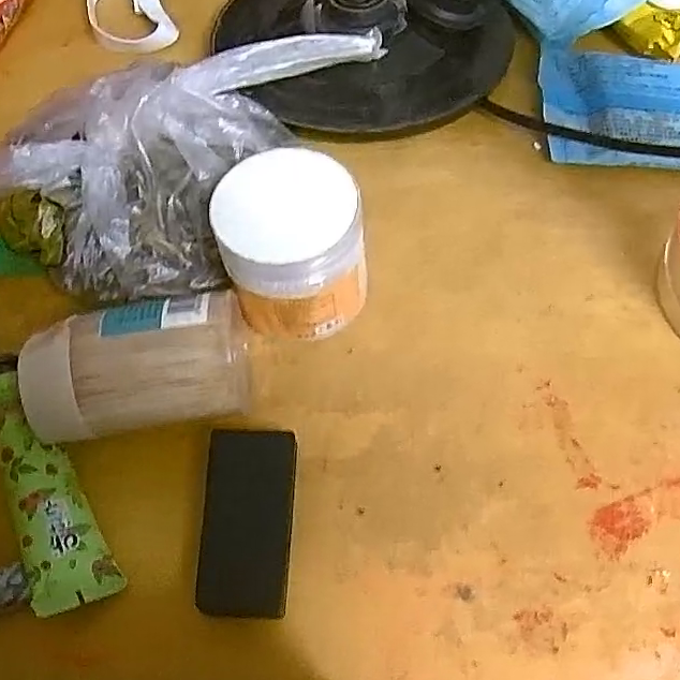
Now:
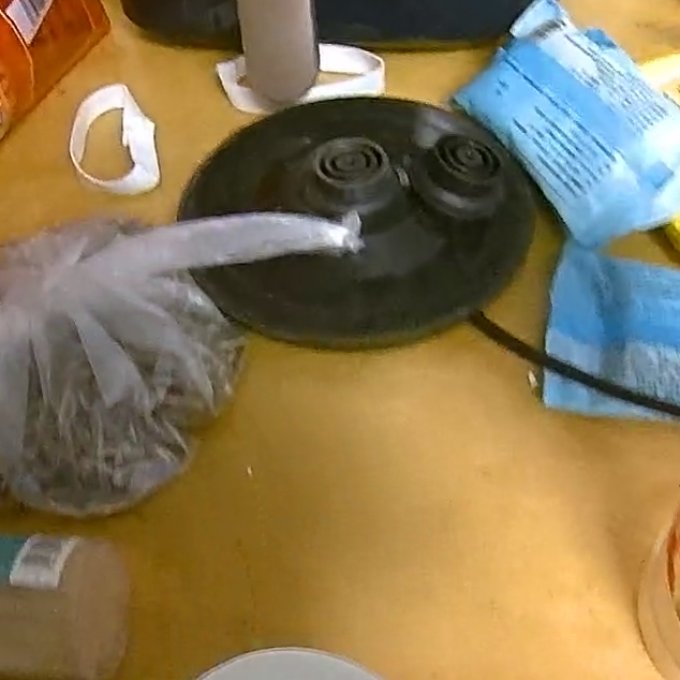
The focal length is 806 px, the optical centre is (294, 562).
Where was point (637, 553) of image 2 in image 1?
[650, 261]
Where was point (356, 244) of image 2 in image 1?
[381, 52]
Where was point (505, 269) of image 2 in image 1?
[499, 65]
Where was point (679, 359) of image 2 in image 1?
[650, 118]
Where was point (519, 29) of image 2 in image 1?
out of view
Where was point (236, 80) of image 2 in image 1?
out of view
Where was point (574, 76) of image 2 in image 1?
out of view
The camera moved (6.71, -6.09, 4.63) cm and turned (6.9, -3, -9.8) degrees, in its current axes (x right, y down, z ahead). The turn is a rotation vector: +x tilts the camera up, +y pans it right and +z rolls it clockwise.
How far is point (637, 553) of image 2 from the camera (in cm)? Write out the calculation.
Same point in image 1: (650, 261)
Lens distortion: too large to triangulate
Depth ≈ 26.6 cm
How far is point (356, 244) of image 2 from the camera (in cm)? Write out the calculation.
Same point in image 1: (381, 52)
Lens distortion: too large to triangulate
Depth ≈ 28.3 cm
